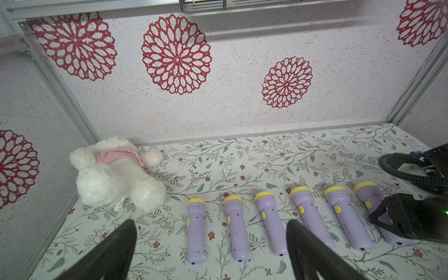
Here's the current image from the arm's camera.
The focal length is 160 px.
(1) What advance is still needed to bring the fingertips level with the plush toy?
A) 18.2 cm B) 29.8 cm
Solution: A
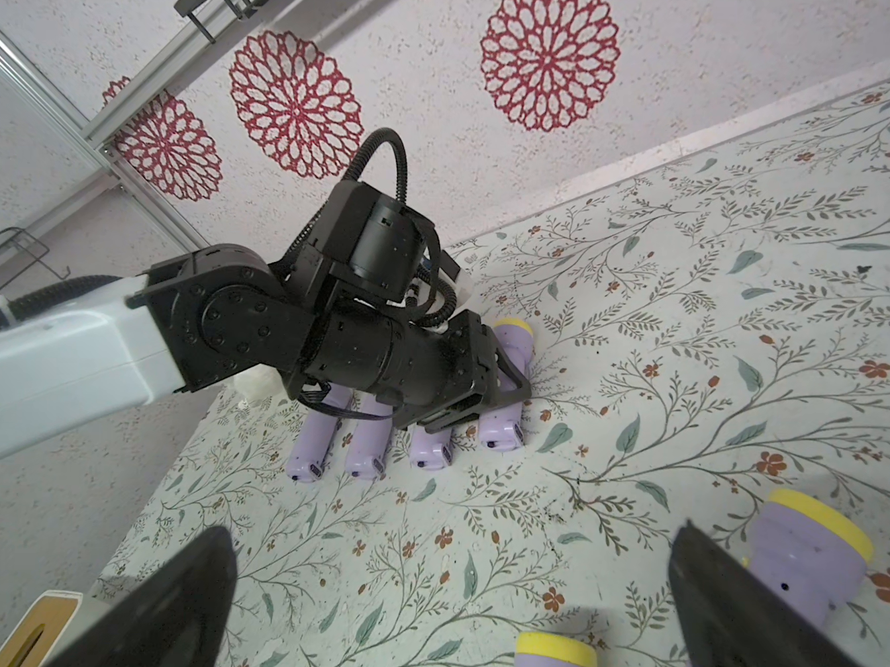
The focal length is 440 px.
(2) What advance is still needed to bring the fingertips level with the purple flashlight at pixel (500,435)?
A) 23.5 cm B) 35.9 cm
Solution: A
